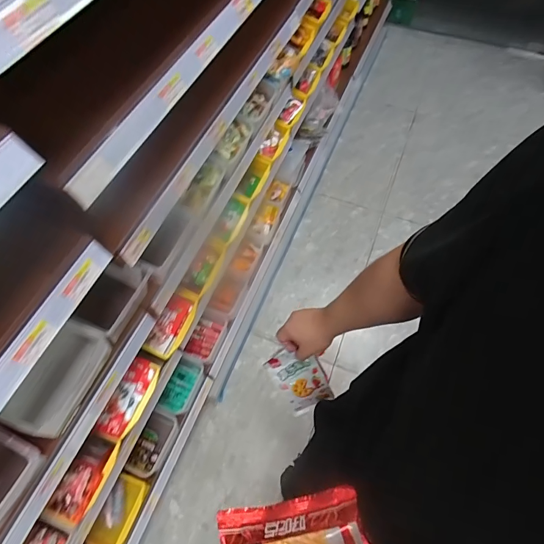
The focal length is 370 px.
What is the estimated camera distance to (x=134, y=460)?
1.108 metres

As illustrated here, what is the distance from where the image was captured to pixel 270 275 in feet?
5.019

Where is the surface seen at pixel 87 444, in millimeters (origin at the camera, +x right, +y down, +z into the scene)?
(-398, 371, 805)

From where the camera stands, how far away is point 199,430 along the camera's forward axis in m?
1.312

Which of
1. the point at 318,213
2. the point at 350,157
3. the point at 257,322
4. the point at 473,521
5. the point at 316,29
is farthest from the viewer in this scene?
the point at 350,157

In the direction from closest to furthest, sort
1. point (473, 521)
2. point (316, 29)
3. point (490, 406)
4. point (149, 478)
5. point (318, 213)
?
point (473, 521), point (490, 406), point (149, 478), point (316, 29), point (318, 213)

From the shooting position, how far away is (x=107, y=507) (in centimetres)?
101.9

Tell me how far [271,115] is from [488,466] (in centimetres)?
111.5

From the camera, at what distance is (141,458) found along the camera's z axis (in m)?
1.111

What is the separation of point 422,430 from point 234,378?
1.023 metres

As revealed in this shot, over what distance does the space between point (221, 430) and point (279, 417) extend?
0.707ft

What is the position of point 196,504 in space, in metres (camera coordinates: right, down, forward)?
(-0.246, 0.755, 1.213)

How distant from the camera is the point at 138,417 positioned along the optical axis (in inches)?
35.16

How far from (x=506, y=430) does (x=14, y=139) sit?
625mm

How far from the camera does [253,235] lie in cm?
143.2

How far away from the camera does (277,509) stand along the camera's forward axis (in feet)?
1.073

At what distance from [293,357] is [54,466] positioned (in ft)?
1.545

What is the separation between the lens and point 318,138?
1.721 metres

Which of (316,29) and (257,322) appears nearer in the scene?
(316,29)

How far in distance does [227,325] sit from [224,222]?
15.41 inches

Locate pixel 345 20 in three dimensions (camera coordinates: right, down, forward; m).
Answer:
(0.333, -1.138, 1.677)

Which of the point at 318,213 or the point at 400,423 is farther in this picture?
the point at 318,213

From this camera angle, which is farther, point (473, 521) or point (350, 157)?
point (350, 157)
